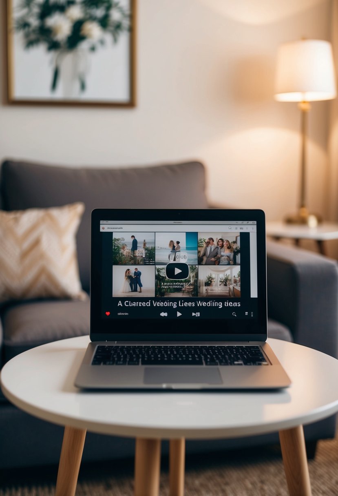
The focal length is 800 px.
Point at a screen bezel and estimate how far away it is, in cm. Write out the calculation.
Location: (166, 324)
Opposite edges: (90, 278), (266, 280)
Apparent span = sqrt((266 - 90)**2 + (280 - 278)**2) = 176 px
True span ~ 30.0 cm
Depth = focal length * true span / apparent span = 800 * 30.0 / 176 = 136.4 cm
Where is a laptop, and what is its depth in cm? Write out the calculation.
Location: (179, 302)
Opposite edges: (91, 216), (281, 387)
Apparent span = sqrt((281 - 91)**2 + (387 - 216)**2) = 256 px
True span ~ 43.8 cm
Depth = focal length * true span / apparent span = 800 * 43.8 / 256 = 136.9 cm
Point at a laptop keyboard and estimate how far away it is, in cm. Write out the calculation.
Location: (177, 355)
Opposite edges: (94, 355), (264, 356)
Apparent span = sqrt((264 - 94)**2 + (356 - 355)**2) = 170 px
True span ~ 27.5 cm
Depth = focal length * true span / apparent span = 800 * 27.5 / 170 = 129.4 cm
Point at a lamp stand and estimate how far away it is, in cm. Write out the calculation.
Location: (303, 209)
Opposite edges: (303, 101), (303, 224)
Apparent span = 224 - 101 = 123 px
True span ~ 39.0 cm
Depth = focal length * true span / apparent span = 800 * 39.0 / 123 = 253.7 cm
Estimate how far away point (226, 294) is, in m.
1.37
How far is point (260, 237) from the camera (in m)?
1.38
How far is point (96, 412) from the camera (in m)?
1.14
